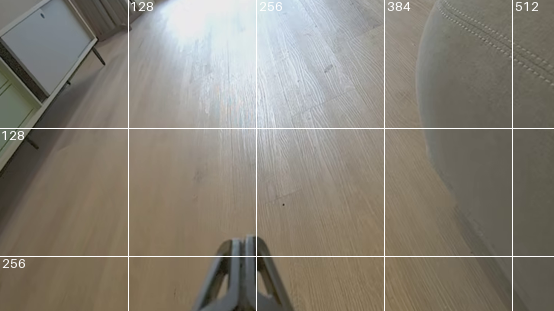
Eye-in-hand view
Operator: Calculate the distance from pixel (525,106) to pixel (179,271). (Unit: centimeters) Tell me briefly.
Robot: About 69.3 centimetres, straight-line.
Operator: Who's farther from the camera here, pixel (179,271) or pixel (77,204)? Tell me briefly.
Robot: Looks like pixel (77,204).
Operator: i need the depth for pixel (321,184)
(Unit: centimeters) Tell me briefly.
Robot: The depth is 81.5 centimetres.
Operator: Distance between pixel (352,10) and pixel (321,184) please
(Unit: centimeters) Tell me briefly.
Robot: That's roughly 87.5 centimetres.
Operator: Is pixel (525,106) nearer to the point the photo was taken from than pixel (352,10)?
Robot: yes
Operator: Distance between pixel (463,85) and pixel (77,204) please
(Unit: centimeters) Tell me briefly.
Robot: roughly 123.1 centimetres
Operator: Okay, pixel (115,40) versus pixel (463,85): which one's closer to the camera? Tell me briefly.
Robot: Looks like pixel (463,85).
